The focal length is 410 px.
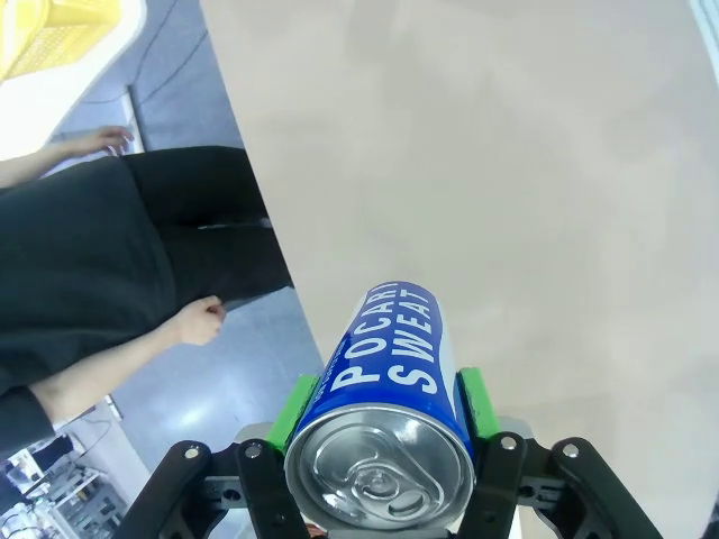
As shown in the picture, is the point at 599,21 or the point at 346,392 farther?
the point at 599,21

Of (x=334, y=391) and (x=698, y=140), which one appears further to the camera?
(x=698, y=140)

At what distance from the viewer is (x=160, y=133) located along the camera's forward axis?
170.5cm

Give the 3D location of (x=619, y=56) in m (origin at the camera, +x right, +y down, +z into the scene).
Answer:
(0.278, -0.234, 0.325)

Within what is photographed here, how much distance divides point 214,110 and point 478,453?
1.754 meters

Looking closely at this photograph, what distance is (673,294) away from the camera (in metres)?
0.375

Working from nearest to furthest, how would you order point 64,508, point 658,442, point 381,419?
point 381,419
point 658,442
point 64,508

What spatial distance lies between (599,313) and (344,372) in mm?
417

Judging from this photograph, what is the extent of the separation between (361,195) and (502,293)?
8.10 inches

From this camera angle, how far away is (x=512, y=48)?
0.369 metres

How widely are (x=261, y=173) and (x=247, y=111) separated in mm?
89

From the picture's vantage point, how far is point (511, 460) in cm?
8.8

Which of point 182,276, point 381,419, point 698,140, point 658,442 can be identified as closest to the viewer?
point 381,419

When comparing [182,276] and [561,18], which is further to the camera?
[182,276]

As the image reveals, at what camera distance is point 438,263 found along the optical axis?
477 millimetres

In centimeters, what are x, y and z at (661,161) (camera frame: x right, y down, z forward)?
(32.7, -12.5, 34.2)

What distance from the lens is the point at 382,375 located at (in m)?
0.107

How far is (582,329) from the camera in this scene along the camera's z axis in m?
0.432

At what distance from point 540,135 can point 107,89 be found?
7.310ft

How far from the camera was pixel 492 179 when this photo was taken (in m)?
0.423

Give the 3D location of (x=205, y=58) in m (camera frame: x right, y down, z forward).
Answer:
(-0.658, -0.932, 1.490)

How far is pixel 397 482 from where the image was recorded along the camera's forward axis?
0.319 ft

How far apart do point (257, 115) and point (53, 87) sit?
64.1 centimetres
